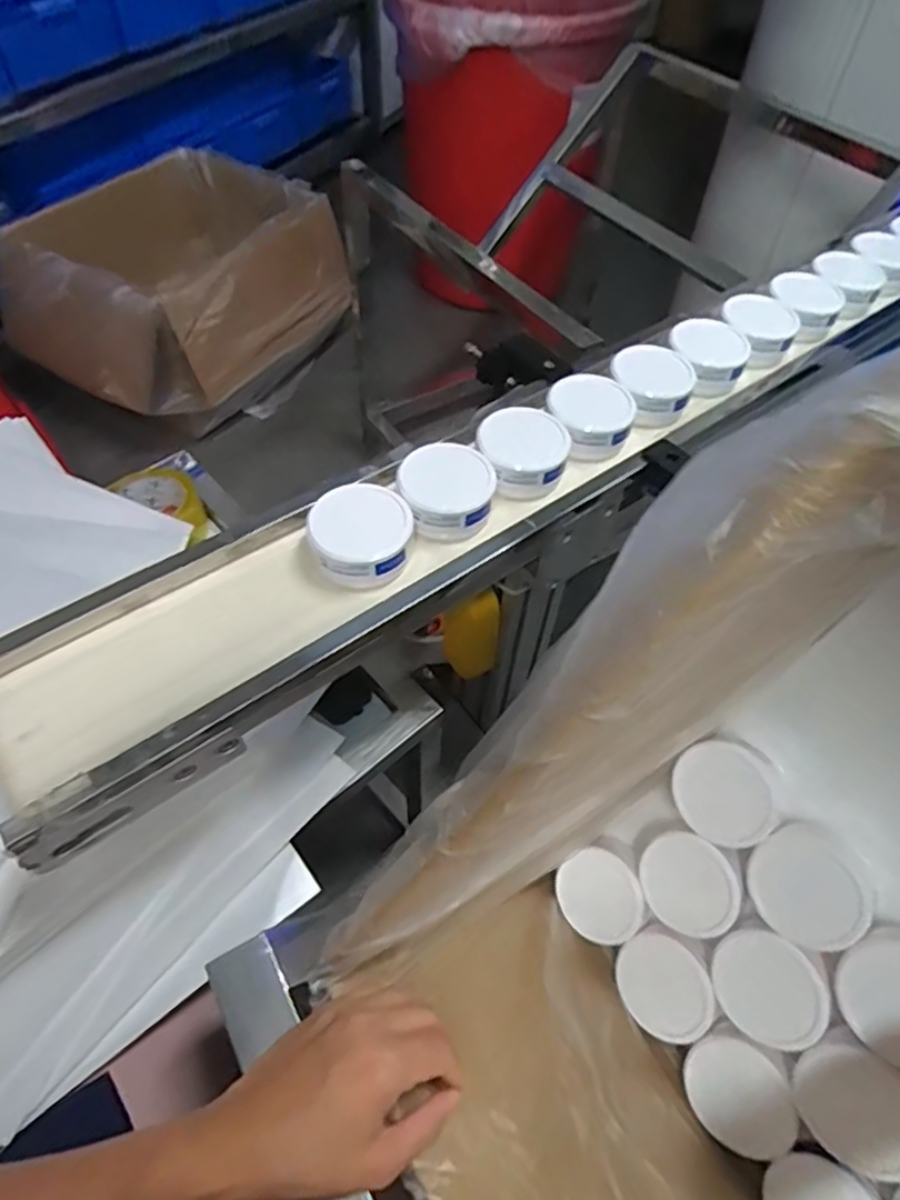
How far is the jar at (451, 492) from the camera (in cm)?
52.9
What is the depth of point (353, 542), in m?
0.484
